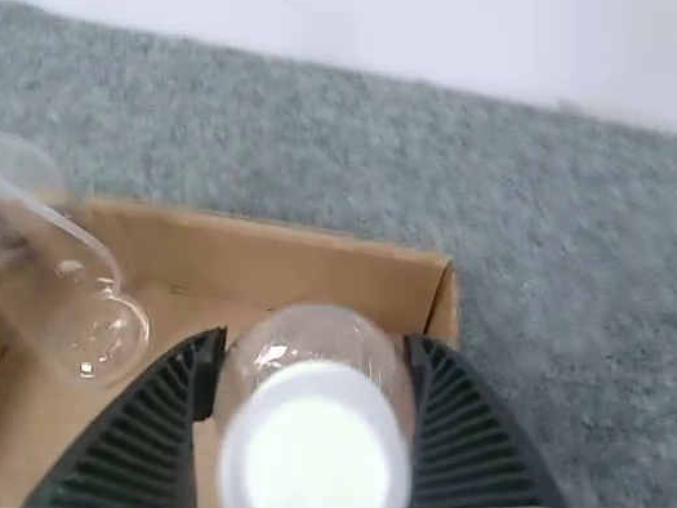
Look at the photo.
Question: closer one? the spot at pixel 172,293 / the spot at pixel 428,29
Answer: spot at pixel 172,293

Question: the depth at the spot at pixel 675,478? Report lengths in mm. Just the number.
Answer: 243

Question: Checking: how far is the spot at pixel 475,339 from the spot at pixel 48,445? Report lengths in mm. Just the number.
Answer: 190

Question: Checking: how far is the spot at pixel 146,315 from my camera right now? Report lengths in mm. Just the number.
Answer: 265

